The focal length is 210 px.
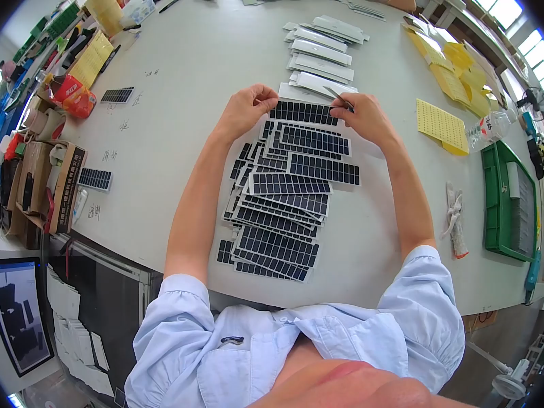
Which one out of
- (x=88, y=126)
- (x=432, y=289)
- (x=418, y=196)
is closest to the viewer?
(x=432, y=289)

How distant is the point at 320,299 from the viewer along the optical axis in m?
0.338

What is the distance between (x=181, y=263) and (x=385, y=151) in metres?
0.350

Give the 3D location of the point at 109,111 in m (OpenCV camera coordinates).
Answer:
(-0.422, -0.247, 0.382)

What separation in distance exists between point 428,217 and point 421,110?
0.310 metres

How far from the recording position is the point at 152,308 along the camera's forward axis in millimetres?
189

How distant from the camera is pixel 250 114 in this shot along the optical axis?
1.010 feet

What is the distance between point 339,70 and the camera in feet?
1.261

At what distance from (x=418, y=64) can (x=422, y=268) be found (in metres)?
0.618

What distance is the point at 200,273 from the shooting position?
0.293m

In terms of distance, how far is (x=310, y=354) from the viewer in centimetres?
18.7

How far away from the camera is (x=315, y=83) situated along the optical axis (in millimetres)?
375

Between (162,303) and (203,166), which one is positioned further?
(203,166)

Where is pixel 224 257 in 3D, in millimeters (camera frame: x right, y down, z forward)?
(-82, 92, 352)

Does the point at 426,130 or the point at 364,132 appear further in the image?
the point at 426,130

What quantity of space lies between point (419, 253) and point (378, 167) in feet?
0.600

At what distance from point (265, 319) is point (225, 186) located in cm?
23.2

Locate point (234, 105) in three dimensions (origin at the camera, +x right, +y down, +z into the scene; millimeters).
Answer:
(-59, -156, 302)

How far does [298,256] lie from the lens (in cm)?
33.6

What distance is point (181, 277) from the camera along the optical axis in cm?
24.5

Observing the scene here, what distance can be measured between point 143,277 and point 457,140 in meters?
0.837

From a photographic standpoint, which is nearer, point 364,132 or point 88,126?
point 364,132

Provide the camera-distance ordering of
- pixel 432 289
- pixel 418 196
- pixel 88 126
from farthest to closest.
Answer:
pixel 88 126 → pixel 418 196 → pixel 432 289
